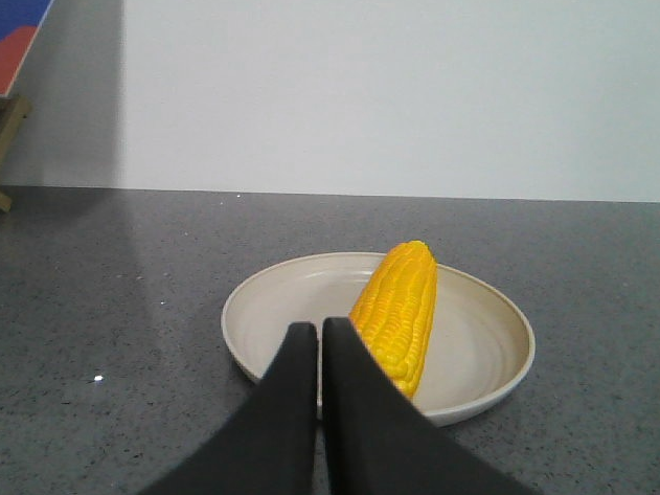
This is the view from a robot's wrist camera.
### How much more depth does the surface at [173, 119] have than the surface at [16, 376]? (in cm) No need to be exact. Leave out the unit.
33

### The surface at [95, 313] — depth? (in cm) No need to be exact. Leave out the unit.
38

### From the camera's point of view, is the surface at [93, 187] or the surface at [463, 235] farther away?
surface at [93, 187]

### Quick one: depth of the surface at [578, 43]? (in cm) No need to be exact. Leave out the unit.
60

